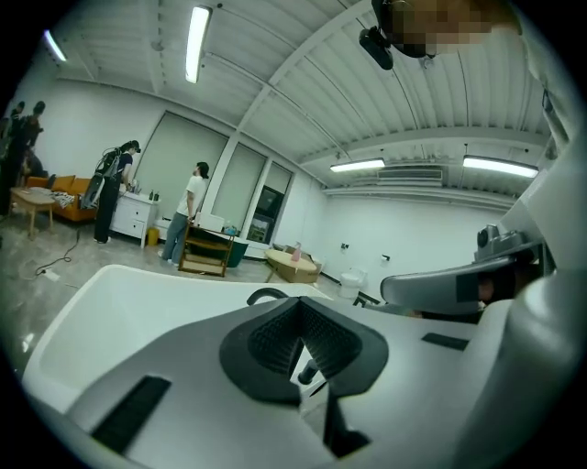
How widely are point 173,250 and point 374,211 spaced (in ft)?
13.570

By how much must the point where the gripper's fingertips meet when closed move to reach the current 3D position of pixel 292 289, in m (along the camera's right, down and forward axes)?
(-0.033, 0.439, 1.010)

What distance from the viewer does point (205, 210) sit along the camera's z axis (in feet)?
8.121

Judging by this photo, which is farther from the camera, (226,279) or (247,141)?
(247,141)

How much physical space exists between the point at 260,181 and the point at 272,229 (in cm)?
127.3

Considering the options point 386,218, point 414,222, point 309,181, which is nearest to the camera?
point 414,222

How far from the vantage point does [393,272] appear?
2.556 metres

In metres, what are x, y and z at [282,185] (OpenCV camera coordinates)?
(-0.325, -1.254, 3.612)

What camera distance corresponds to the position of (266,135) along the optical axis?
2.671 meters

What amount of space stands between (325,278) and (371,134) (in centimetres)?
340.8

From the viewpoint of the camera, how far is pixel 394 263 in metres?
2.597

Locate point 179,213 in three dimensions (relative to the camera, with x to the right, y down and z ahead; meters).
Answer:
(-1.525, -0.239, 1.511)

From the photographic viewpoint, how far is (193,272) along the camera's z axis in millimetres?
1651

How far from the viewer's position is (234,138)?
2.507 metres

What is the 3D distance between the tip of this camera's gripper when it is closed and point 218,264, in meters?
2.298

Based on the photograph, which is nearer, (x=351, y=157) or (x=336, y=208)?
(x=351, y=157)

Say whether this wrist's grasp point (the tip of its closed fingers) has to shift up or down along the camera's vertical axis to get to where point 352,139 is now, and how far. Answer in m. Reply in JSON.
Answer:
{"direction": "up", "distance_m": 1.685}

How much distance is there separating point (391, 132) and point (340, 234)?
271.0 cm

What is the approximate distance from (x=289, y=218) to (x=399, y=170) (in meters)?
2.749

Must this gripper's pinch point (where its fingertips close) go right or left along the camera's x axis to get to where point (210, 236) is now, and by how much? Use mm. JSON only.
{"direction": "left", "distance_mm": 1336}

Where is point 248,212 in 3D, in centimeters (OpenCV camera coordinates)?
(-109.4, -44.4, 312.0)

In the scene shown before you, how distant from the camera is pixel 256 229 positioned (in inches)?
134.67

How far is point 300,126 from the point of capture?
7.150 feet

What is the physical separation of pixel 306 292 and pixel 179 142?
10.895ft

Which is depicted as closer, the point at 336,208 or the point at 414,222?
the point at 414,222

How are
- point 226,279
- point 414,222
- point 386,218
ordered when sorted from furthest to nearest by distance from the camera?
point 386,218 → point 414,222 → point 226,279

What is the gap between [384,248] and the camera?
9.298ft
